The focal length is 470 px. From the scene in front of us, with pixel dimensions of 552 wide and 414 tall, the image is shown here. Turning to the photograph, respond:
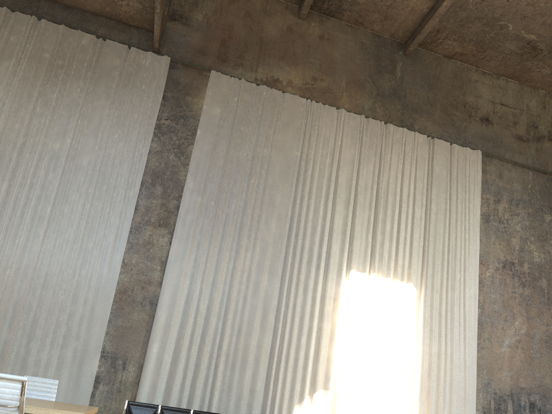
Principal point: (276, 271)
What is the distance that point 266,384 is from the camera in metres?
10.1

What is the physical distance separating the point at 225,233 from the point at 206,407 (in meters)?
3.78

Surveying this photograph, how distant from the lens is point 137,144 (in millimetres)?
10600

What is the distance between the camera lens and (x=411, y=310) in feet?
37.5

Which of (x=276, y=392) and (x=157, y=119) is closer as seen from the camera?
(x=276, y=392)

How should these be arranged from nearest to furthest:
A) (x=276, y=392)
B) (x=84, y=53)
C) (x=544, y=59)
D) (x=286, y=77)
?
(x=276, y=392) → (x=84, y=53) → (x=286, y=77) → (x=544, y=59)

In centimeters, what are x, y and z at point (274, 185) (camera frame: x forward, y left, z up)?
(1125, 4, 203)

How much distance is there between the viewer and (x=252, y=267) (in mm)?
10619

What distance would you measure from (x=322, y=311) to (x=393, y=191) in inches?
149

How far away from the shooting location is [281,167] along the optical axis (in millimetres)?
11417

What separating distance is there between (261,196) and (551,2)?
342 inches

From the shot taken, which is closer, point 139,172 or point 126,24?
point 139,172

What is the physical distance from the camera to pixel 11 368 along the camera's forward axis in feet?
29.3

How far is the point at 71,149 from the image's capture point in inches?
402

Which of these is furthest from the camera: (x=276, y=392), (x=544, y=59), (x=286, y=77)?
(x=544, y=59)

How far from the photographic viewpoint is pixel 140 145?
10.6 metres

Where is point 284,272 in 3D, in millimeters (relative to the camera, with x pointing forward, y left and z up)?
(10842, -191, -33)

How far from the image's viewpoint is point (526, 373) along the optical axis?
39.7 feet

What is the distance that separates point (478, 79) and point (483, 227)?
15.3 ft

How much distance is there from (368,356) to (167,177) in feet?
20.3

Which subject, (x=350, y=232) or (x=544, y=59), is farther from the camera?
(x=544, y=59)

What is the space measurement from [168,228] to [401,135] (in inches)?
263

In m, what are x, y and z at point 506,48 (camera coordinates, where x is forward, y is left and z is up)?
(13.28, -6.46, 6.24)
